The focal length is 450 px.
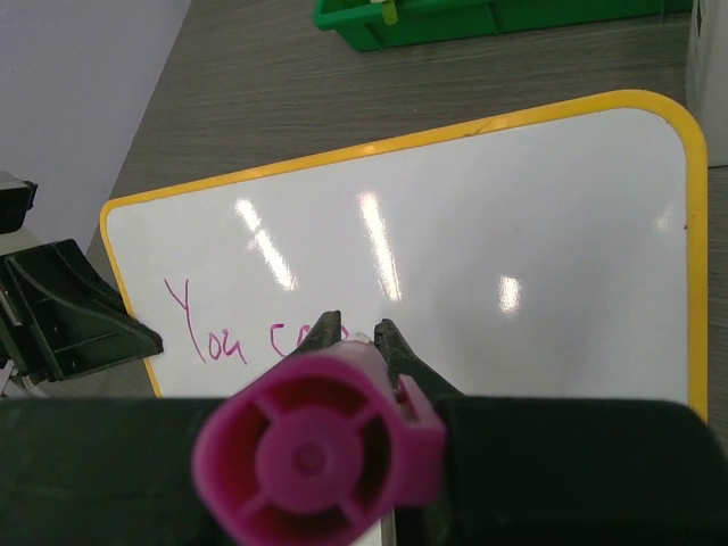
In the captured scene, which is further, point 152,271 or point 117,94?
point 117,94

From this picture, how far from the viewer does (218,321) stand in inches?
11.15

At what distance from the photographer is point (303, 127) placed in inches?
19.59

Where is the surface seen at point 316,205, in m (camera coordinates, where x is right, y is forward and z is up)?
(-0.024, 0.218, 0.033)

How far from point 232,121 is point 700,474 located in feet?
2.02

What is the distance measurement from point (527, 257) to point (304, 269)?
4.44 inches

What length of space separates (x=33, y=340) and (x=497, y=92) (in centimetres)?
40.9

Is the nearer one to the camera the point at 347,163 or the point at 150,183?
the point at 347,163

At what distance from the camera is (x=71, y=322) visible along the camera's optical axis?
325 millimetres

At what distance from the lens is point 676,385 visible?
0.16 metres

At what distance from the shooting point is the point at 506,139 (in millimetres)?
165

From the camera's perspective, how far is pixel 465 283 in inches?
7.54

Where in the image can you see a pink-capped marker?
[314, 461]

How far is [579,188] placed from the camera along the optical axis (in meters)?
0.16

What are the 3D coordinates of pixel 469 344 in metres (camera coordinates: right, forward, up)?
(0.046, 0.199, -0.032)

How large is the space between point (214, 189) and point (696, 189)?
22.0cm

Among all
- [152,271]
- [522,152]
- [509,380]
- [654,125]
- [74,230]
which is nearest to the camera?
[654,125]

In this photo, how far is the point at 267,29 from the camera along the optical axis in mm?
592

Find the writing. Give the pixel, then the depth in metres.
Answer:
(215, 336), 0.290 metres
